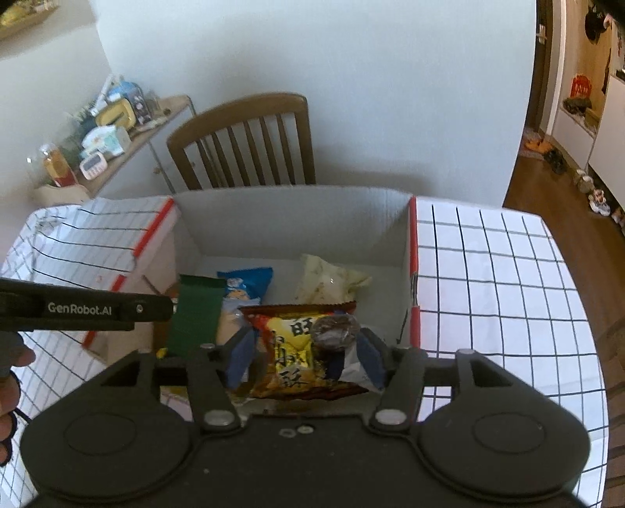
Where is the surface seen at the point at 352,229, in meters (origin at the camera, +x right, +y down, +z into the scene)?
(0.048, -0.039, 0.309)

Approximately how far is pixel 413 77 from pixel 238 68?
608 millimetres

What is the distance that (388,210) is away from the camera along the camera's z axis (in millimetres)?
277

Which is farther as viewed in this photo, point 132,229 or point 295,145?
point 295,145

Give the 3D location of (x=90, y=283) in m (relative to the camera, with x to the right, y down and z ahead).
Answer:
(-0.382, 0.031, 0.409)

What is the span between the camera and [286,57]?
0.794m

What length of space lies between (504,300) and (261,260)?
1.011 ft

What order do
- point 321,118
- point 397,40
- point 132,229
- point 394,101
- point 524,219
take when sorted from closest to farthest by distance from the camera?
point 524,219 < point 132,229 < point 397,40 < point 394,101 < point 321,118

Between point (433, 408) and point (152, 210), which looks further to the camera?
point (152, 210)

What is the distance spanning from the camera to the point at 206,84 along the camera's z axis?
2.956 ft

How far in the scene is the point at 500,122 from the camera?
0.797 metres

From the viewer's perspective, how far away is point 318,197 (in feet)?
0.947

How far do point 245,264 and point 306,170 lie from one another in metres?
0.703

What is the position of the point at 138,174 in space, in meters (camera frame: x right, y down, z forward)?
(-0.517, -0.283, 0.754)

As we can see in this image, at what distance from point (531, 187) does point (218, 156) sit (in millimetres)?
1960

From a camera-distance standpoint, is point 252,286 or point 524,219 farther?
point 524,219

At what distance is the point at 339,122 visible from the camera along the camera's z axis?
38.07 inches

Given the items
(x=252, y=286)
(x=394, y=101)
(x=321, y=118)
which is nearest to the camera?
(x=252, y=286)

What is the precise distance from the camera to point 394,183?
113.9 cm

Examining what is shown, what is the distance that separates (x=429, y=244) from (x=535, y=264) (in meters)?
0.159

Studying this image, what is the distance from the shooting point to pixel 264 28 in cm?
71.2

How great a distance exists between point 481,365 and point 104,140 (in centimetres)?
97.7

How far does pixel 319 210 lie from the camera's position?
11.75 inches
